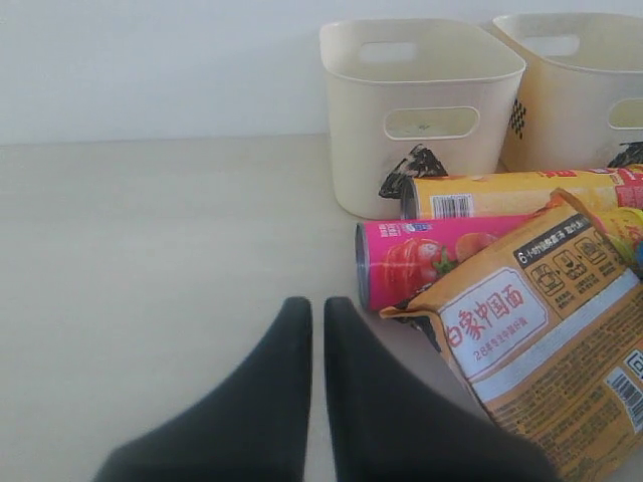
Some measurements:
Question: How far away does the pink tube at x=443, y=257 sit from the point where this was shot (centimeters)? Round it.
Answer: ~33 cm

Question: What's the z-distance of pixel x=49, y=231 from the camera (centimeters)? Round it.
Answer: ~50 cm

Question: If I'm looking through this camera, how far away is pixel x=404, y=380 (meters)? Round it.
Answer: ~0.08 m

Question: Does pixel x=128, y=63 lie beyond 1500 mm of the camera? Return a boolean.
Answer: false

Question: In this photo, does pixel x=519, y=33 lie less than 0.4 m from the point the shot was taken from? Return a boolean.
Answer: false

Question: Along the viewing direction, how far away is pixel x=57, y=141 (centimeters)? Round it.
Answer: ~70 cm

